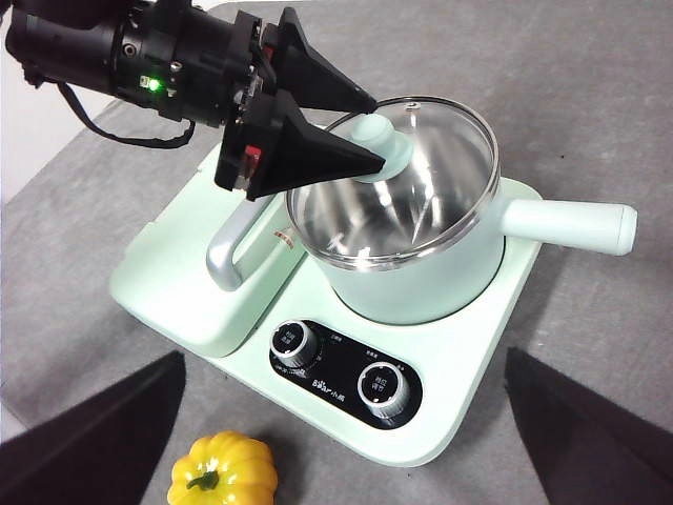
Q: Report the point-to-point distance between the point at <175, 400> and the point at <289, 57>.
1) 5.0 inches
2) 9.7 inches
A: 2
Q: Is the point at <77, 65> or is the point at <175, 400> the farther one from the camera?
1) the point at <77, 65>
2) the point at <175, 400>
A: 1
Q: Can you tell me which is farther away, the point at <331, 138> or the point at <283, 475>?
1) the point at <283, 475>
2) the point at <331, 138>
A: 1
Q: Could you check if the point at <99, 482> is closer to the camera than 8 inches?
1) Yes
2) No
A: 1
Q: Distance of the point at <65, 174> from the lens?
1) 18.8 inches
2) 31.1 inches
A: 2
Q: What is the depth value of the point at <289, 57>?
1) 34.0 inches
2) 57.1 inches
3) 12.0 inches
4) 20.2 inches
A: 3
